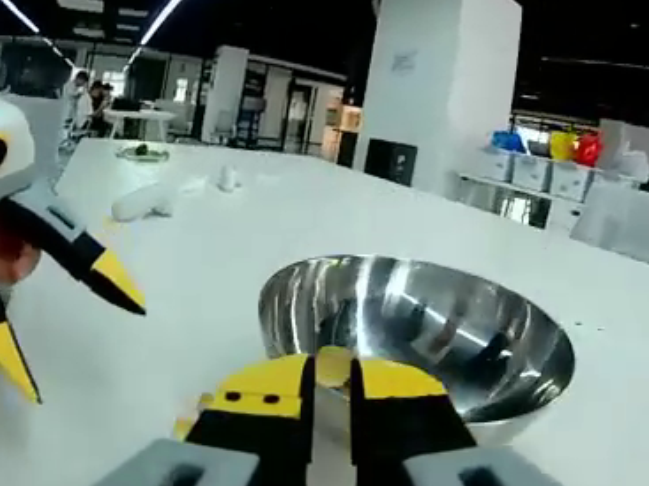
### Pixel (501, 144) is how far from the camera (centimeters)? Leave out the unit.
245.8

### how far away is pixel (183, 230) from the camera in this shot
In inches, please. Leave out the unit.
21.8

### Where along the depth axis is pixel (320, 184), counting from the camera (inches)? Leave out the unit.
46.2

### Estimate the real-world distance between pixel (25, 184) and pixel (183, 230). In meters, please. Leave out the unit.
0.365

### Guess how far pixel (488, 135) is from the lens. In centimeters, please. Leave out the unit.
290.9

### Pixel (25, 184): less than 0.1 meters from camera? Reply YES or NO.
NO

